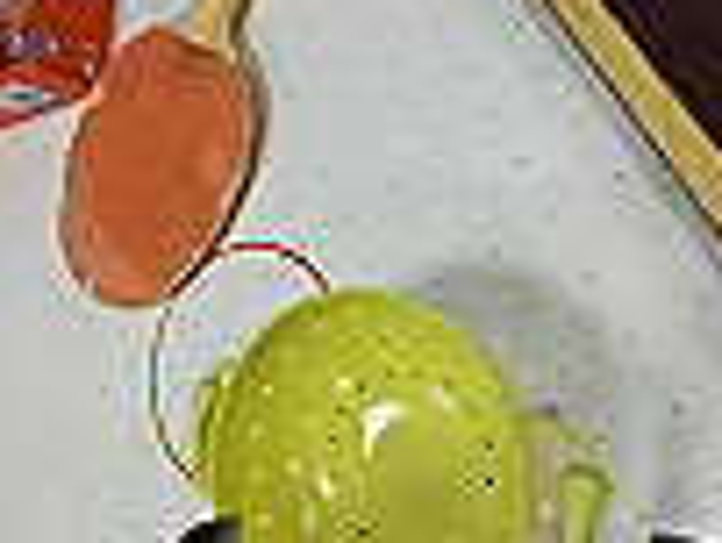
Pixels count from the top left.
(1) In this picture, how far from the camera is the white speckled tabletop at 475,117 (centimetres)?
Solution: 26.0cm.
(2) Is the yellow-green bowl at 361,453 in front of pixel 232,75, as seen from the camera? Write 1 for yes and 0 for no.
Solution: 1
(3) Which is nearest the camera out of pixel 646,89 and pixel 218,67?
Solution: Pixel 646,89.
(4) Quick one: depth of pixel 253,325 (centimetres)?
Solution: 30.5cm.
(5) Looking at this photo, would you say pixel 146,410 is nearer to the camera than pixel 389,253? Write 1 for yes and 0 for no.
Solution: 0
